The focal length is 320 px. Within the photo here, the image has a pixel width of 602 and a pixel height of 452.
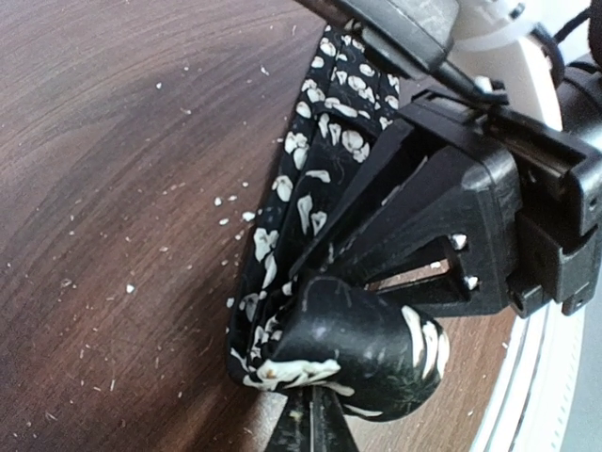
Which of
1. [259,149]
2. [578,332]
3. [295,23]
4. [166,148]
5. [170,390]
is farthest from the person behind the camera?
[578,332]

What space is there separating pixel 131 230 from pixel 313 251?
0.077 m

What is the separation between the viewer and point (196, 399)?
0.106m

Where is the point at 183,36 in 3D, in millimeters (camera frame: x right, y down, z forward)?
(-81, -128, 165)

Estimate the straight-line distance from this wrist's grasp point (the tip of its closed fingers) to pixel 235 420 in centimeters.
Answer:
4.0

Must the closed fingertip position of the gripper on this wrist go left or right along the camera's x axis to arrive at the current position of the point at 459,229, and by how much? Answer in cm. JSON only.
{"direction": "right", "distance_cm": 4.1}

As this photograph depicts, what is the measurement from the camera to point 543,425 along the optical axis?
0.174 m

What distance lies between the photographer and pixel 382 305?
85mm

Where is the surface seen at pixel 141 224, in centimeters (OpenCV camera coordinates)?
(-7.1, -0.4, 12.1)

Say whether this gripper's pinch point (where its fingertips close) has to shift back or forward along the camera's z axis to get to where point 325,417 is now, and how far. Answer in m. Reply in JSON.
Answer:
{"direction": "back", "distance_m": 0.021}

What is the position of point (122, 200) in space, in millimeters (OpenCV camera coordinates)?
(-81, -15, 120)

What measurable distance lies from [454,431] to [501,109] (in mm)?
166

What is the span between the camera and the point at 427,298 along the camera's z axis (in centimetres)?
10.9

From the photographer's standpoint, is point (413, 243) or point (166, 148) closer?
point (413, 243)

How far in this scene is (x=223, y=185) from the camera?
0.467 ft

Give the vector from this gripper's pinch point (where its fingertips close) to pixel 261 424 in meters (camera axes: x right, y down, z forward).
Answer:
(-0.021, 0.024, 0.018)

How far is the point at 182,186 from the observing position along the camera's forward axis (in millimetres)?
134

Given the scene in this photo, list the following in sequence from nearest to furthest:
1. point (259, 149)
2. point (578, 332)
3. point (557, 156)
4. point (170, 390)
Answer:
point (557, 156) < point (170, 390) < point (259, 149) < point (578, 332)

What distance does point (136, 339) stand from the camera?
0.105m

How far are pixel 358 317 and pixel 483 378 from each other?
0.147 m

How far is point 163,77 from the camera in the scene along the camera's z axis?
5.87 inches

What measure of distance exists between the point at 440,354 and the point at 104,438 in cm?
12.3

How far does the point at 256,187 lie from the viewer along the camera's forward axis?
14.9 cm

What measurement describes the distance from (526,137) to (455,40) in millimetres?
35

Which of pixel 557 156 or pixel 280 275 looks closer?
pixel 557 156

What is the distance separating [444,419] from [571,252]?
126mm
